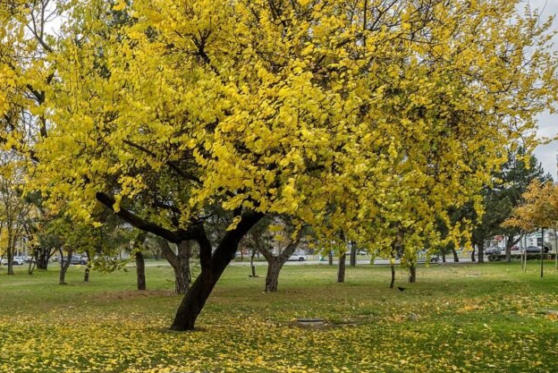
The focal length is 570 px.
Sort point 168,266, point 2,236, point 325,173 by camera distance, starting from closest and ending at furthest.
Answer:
point 325,173 < point 2,236 < point 168,266

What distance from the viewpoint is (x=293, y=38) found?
35.8 feet

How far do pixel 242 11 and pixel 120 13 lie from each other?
9.57 meters

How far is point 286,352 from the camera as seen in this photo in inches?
462

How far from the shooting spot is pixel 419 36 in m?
13.2

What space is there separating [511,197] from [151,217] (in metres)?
47.0

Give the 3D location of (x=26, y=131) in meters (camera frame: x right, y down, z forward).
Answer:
(-5.77, -1.24, 12.55)

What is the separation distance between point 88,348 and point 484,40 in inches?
446

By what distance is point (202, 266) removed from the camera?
13941 mm

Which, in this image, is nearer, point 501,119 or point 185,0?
point 185,0

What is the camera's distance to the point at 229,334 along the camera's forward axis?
1398cm

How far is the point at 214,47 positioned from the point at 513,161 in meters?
49.2

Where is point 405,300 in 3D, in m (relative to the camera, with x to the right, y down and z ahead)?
(4.60, 4.17, 21.68)

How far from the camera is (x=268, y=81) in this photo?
9.64 m

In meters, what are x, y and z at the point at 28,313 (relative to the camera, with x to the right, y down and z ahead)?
(-8.34, 4.22, 18.64)

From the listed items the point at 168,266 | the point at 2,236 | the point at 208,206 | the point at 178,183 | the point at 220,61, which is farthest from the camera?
the point at 168,266

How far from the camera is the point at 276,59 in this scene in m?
11.0

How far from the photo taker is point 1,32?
33.9 feet

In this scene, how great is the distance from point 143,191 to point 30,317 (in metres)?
7.36

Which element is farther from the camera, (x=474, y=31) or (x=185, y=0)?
(x=474, y=31)

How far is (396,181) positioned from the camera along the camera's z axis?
9.63 metres

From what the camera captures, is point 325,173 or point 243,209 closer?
point 325,173

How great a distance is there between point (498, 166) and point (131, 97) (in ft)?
24.5
